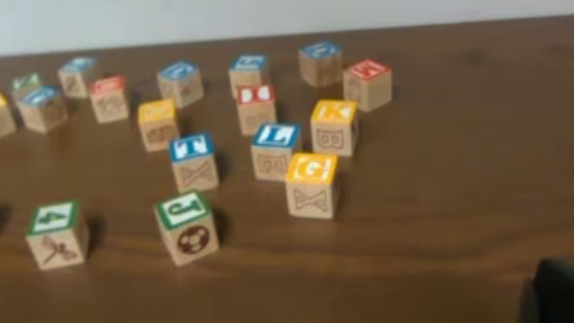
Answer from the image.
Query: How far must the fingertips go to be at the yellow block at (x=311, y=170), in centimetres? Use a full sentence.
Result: Measured at the fingertips, my distance to the yellow block at (x=311, y=170) is 26.4 centimetres.
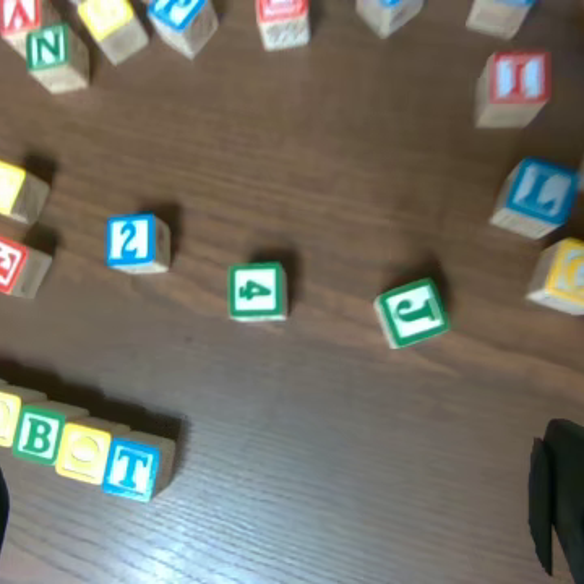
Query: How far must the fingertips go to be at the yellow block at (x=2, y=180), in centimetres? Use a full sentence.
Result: Measured at the fingertips, my distance to the yellow block at (x=2, y=180) is 30.3 centimetres.
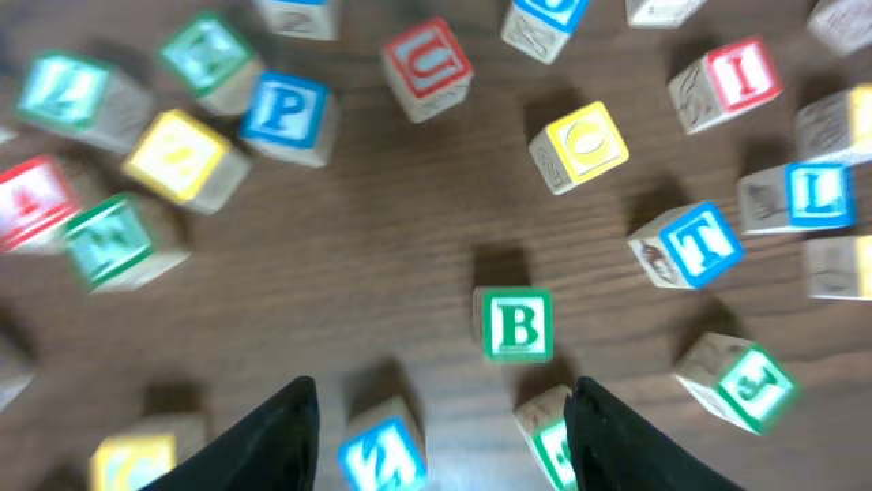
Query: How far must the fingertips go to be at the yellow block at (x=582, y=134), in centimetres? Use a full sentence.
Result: Measured at the fingertips, my distance to the yellow block at (x=582, y=134) is 14.7 centimetres.
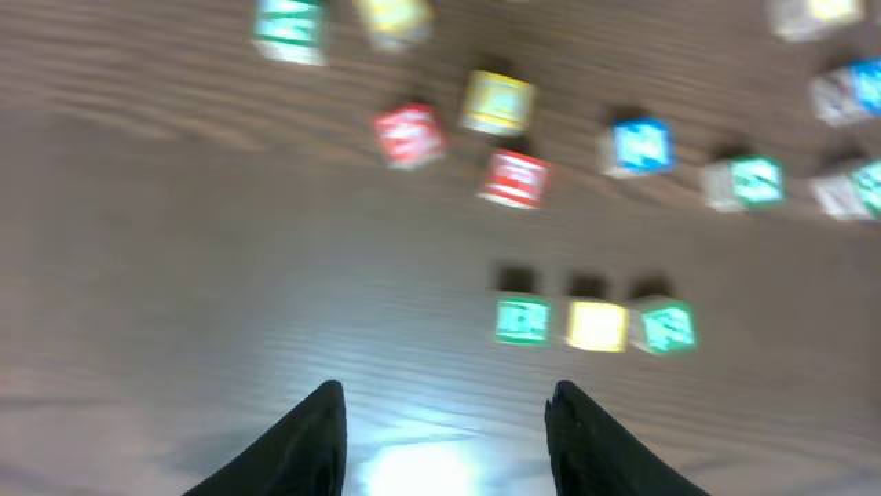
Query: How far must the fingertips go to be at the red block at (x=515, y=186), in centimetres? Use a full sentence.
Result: Measured at the fingertips, my distance to the red block at (x=515, y=186) is 20.6 centimetres.
